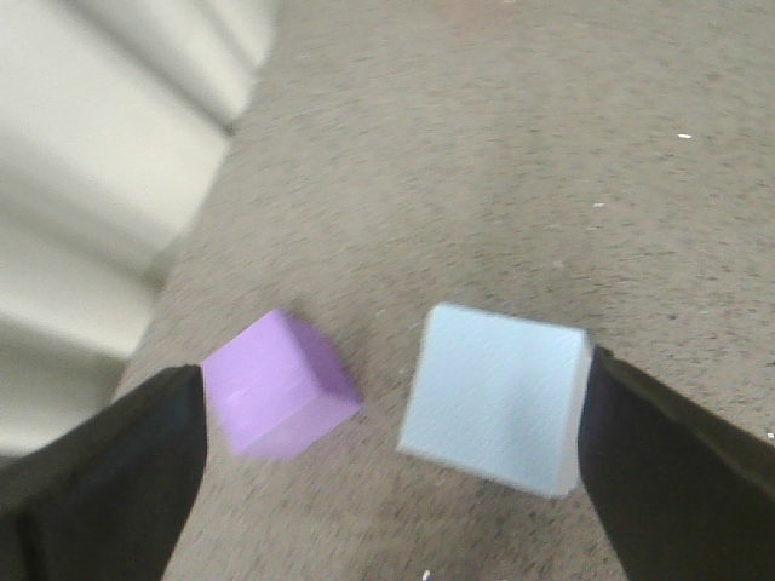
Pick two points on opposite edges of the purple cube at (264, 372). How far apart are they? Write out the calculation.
True size ~ 7.8 cm
Opposite edges: (238, 335), (313, 441)
Size in the image = sqrt((313 - 238)**2 + (441 - 335)**2) = 130 px
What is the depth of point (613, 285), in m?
0.335
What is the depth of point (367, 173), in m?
0.420
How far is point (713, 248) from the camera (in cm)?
32.3
